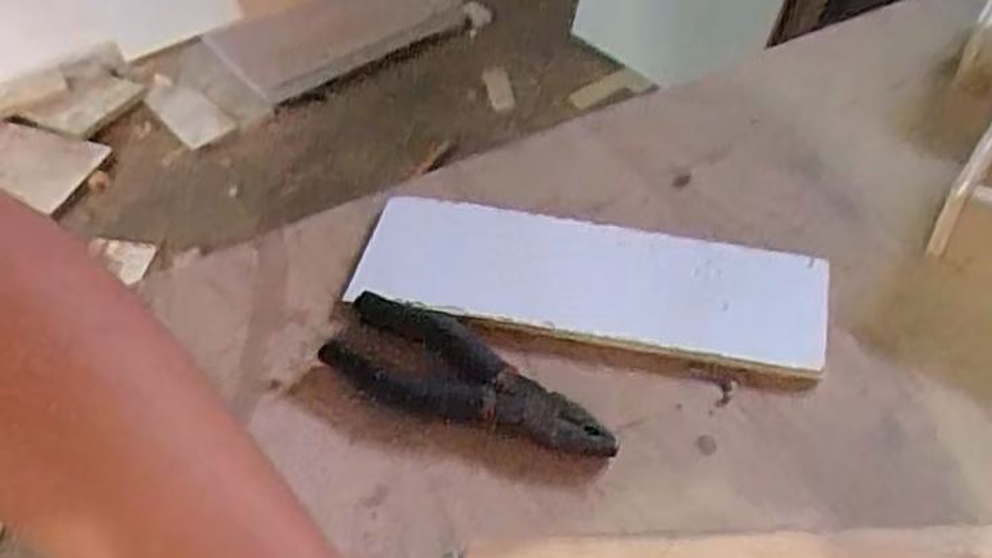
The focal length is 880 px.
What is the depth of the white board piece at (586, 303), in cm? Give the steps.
Edges: (360, 254), (827, 328)
Actual span parallel to the image plane ≈ 24.1 cm
Apparent span = √((827 − 360)² + (328 − 254)²) = 473 px
Depth = focal length × actual span / apparent span = 880 × 24.1 / 473 = 44.8 cm
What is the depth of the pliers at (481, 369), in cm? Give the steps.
Edges: (318, 349), (614, 434)
Actual span parallel to the image plane ≈ 14.7 cm
Apparent span = √((614 − 318)² + (434 − 349)²) = 308 px
Depth = focal length × actual span / apparent span = 880 × 14.7 / 308 = 42.0 cm
